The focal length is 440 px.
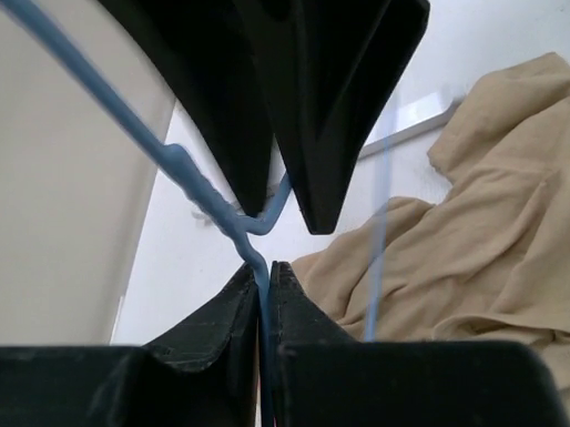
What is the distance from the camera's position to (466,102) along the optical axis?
1.360ft

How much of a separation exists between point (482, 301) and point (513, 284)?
3.0 centimetres

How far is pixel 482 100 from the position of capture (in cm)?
40.1

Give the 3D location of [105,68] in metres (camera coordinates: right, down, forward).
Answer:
(-0.313, -0.254, 0.758)

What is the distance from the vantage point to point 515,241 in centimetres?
34.6

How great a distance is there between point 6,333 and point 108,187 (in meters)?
0.267

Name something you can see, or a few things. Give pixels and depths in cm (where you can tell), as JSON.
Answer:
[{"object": "t-shirt", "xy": [512, 229], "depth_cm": 35.0}, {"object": "light-blue wire hanger", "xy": [192, 168]}]

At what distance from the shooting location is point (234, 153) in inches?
5.90

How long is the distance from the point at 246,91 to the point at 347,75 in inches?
1.59

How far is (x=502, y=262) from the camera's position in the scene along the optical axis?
13.66 inches

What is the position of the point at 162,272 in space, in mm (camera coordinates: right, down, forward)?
(-179, 86, 632)

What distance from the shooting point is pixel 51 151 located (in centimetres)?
64.5

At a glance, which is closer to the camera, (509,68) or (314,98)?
(314,98)

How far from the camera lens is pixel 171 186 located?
714mm

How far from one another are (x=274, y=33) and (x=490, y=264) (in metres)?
0.311

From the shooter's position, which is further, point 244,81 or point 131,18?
point 244,81

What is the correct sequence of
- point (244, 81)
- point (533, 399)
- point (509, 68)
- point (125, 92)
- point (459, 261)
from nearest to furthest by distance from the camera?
point (533, 399)
point (244, 81)
point (459, 261)
point (509, 68)
point (125, 92)

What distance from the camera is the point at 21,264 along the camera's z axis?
0.579 metres
